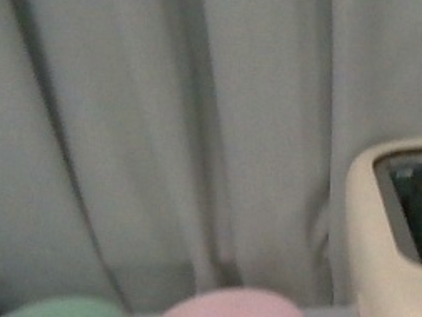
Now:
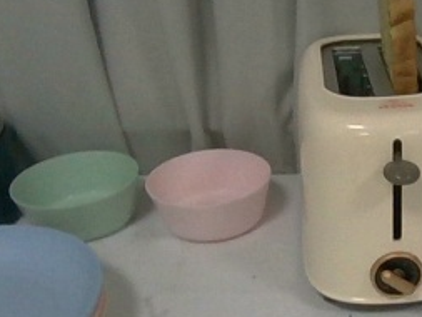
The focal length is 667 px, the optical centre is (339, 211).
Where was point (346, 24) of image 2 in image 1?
[402, 121]
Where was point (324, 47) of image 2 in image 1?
[377, 162]
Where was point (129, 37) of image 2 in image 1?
[106, 152]
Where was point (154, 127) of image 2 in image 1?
[146, 260]
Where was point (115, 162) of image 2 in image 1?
out of view
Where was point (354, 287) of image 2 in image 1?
out of view
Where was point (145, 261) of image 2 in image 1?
out of view
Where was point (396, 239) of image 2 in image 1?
out of view
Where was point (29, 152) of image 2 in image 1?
out of view
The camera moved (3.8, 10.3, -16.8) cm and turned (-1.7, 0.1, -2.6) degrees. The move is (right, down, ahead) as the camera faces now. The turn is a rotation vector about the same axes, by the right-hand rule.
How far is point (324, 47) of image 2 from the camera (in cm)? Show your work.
In image 1: (377, 162)
Lens distortion: small
Without the rotation = (377, 162) rotated by (1.7, -0.1, 2.6) degrees = (379, 144)
Shift in y = 144 - 47 = 97 px
Pixels from centre = 144 - 211 = -67 px
Depth = (focal length * move down - pixels from centre * move ahead) / shift = (667 * 10.3 - (-67) * (-16.8)) / 97 = (6870.1 - 1125.6) / 97 = 5744.5 / 97 = 59.2 cm
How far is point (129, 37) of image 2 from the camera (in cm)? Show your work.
In image 1: (106, 152)
Lens distortion: small
Without the rotation = (106, 152) rotated by (1.7, -0.1, 2.6) degrees = (107, 121)
Shift in y = 121 - 37 = 84 px
Pixels from centre = 121 - 211 = -90 px
Depth = (focal length * move down - pixels from centre * move ahead) / shift = (667 * 10.3 - (-90) * (-16.8)) / 84 = (6870.1 - 1512) / 84 = 5358.1 / 84 = 63.8 cm
